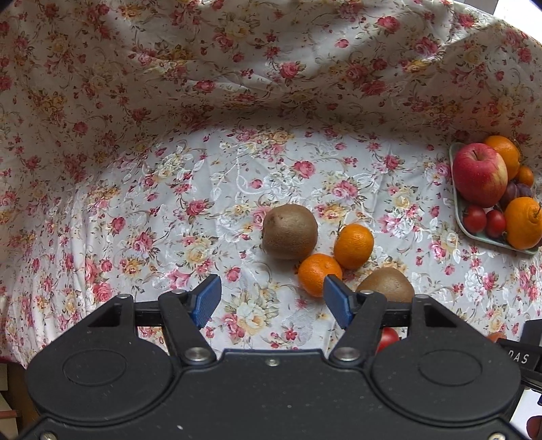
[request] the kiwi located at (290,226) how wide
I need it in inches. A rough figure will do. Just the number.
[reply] 2
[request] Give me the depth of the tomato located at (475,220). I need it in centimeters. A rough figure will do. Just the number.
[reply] 23
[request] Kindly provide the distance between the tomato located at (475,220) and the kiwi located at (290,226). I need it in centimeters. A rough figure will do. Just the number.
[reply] 22
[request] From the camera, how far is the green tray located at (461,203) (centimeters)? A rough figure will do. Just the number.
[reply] 25
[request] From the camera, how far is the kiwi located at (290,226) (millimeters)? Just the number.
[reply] 222
